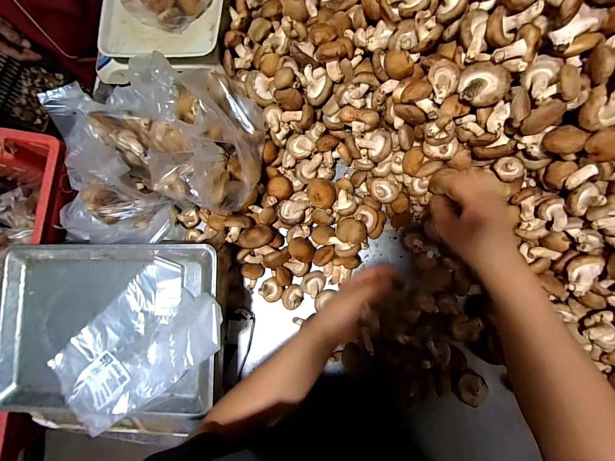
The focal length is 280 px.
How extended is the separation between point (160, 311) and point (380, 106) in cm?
45.4

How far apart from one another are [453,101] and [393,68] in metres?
0.09

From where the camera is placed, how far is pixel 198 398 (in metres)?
0.41

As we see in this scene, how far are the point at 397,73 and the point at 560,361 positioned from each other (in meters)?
0.38

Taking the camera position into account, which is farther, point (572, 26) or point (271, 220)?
point (271, 220)

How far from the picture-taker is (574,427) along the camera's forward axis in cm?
26.0

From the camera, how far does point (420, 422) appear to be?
1.613 ft

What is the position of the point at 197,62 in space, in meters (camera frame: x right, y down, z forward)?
(-0.193, -0.296, 0.499)

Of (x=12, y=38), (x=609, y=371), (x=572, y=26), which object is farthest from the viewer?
(x=12, y=38)

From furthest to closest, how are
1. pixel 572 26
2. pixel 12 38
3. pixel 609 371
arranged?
1. pixel 12 38
2. pixel 609 371
3. pixel 572 26

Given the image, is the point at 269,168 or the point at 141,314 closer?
the point at 141,314

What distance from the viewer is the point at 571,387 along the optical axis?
10.47 inches

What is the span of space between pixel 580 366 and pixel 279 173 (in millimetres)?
468

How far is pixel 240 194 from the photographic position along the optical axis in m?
0.42

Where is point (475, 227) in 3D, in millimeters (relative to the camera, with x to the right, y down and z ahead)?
(191, -3, 322)

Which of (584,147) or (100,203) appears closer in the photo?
(584,147)

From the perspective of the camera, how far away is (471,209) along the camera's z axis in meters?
0.32

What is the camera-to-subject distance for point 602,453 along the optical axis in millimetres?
245

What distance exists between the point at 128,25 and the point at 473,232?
0.66 metres

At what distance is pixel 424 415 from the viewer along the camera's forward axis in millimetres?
492

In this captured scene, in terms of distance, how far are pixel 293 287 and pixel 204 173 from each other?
24.5cm

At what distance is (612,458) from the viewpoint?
0.24 meters

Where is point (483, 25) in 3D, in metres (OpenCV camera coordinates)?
(0.210, -0.245, 0.339)
